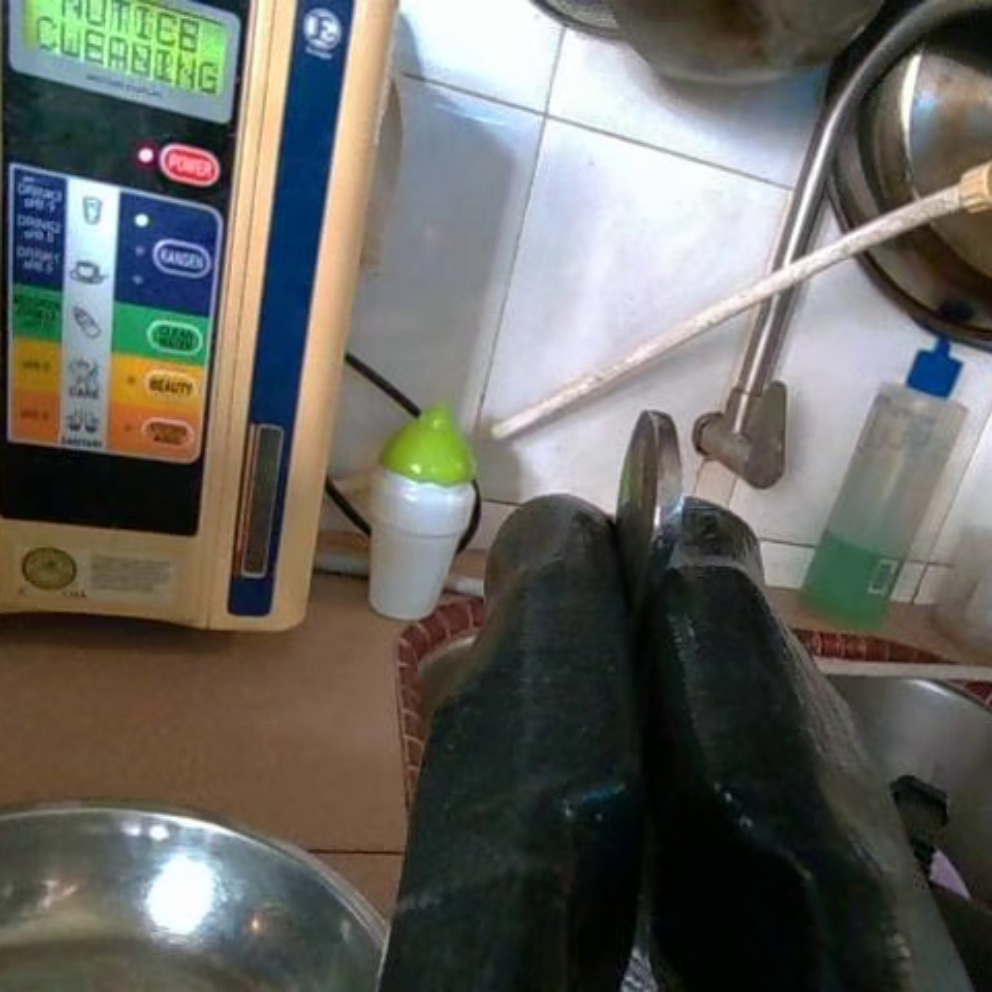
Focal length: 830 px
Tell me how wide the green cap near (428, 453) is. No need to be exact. Approx. 0.04 m
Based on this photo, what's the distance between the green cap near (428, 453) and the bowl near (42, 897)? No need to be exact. Approx. 0.25 m
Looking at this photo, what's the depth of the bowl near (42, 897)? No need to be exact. Approx. 0.23 m
